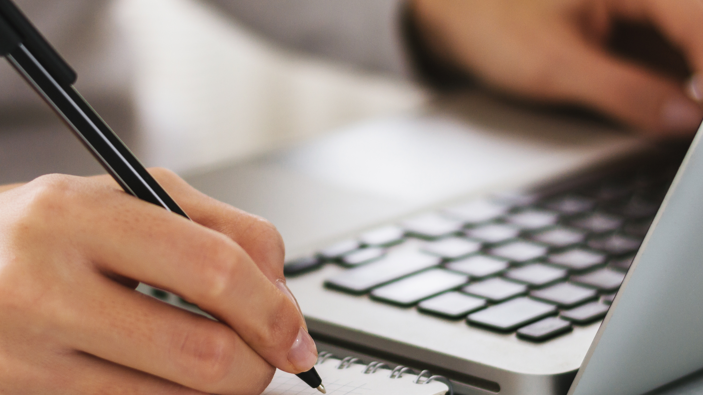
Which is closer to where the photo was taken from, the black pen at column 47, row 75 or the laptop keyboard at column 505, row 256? Closer: the black pen
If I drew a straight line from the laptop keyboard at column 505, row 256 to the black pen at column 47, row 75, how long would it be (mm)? Estimated: 148 millimeters.
